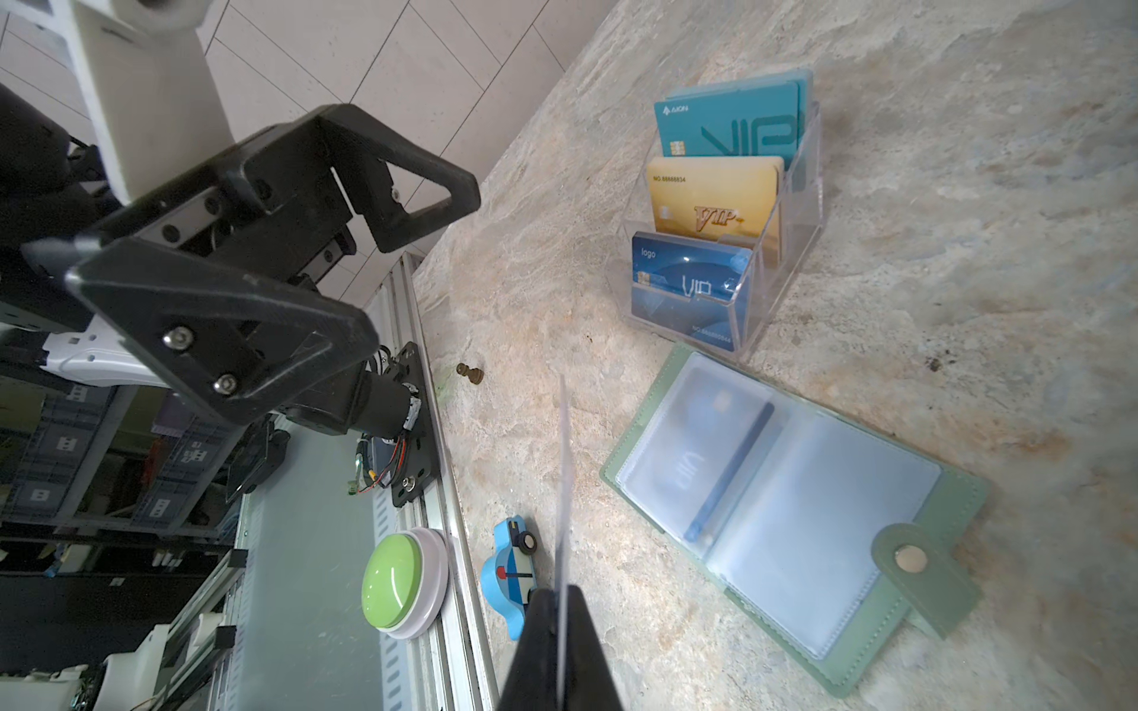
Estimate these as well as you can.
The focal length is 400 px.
How wide is the mint-green sleeved holder located at (943, 597) from the gripper's point of view? Round it. Answer in a sentence.
Answer: A grasp on the mint-green sleeved holder located at (943, 597) requires a jaw opening of about 10 centimetres.
